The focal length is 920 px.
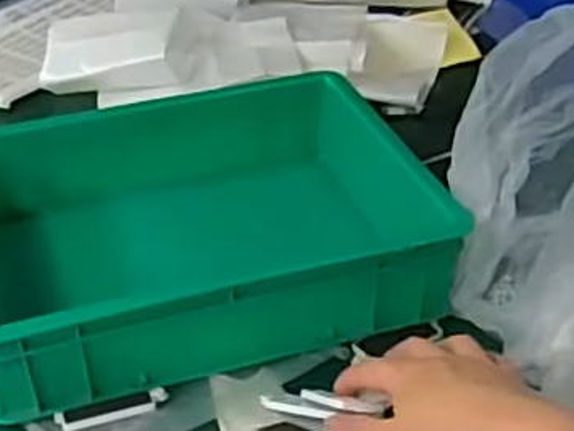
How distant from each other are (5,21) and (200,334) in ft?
1.894

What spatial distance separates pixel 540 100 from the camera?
633 millimetres

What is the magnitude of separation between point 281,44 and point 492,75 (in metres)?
0.308

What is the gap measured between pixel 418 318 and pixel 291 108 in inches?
9.52

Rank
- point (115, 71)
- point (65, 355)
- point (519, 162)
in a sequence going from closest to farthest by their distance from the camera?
1. point (65, 355)
2. point (519, 162)
3. point (115, 71)

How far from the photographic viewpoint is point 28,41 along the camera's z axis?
3.128 ft

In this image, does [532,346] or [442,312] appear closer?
[532,346]

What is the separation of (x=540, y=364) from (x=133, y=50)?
0.498 metres

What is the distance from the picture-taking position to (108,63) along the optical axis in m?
0.883

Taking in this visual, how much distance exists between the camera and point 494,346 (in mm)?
603

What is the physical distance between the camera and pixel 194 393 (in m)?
0.589

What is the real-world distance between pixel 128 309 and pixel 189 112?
0.260 meters

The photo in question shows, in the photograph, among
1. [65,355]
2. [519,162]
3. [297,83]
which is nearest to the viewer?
[65,355]

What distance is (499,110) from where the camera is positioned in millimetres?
636

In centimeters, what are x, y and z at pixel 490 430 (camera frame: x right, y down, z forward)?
(9.8, 10.4, 44.1)

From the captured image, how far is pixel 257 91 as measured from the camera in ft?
2.563

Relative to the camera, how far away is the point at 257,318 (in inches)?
23.80

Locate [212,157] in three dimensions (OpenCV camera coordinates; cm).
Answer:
(-6.5, -5.0, 79.3)

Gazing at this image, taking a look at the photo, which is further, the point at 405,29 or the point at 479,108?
the point at 405,29

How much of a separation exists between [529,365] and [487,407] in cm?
13.3

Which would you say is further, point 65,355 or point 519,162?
point 519,162

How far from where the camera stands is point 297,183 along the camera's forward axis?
0.792 meters

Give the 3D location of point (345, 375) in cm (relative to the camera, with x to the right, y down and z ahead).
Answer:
(3.6, 9.9, 56.4)
